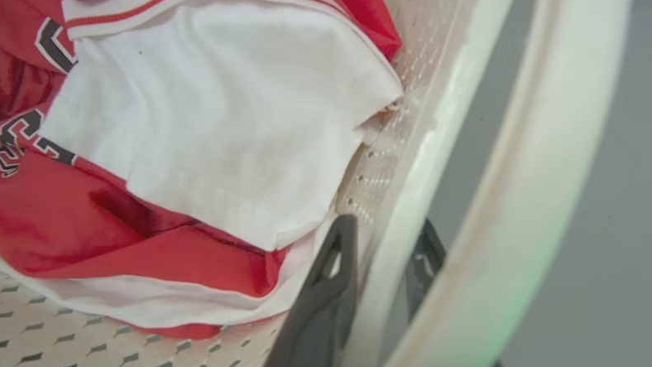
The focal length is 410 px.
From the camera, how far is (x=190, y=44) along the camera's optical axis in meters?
0.20

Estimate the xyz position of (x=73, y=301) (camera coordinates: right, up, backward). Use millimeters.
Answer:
(-116, -55, -197)

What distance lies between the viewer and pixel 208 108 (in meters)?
0.20

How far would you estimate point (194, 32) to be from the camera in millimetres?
206

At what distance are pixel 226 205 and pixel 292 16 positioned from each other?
0.310ft

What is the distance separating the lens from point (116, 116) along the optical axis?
19.6 cm

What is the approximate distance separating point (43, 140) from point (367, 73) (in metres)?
0.15

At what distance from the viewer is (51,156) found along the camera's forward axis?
19.9cm

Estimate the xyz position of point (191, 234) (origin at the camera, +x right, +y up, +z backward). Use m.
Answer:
(-0.063, -0.024, -0.200)

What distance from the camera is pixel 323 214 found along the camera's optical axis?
20.5 centimetres

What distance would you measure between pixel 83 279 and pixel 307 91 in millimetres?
137

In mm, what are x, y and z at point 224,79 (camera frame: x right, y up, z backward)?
(-47, 49, -202)

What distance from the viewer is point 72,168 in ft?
0.65

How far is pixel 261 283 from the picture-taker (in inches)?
7.77

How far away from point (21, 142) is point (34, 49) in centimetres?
5.6

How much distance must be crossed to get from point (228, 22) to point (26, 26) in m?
0.11

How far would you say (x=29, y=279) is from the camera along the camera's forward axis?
7.91 inches

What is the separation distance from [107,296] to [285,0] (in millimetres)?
161
